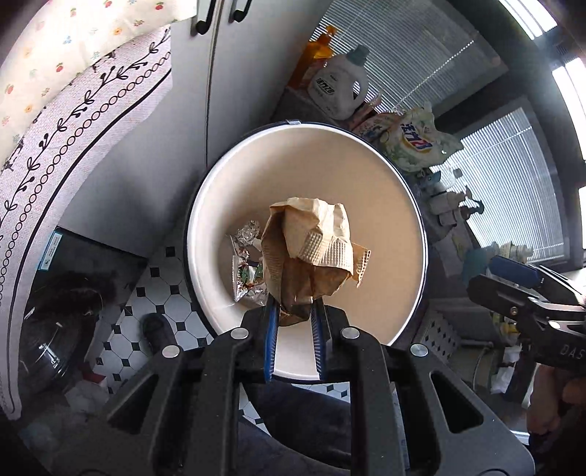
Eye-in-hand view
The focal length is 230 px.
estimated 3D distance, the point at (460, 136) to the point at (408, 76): 0.244 m
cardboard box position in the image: cardboard box not visible
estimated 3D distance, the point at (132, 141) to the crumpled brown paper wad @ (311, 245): 0.315 m
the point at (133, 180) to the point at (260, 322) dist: 0.371 m
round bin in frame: yes
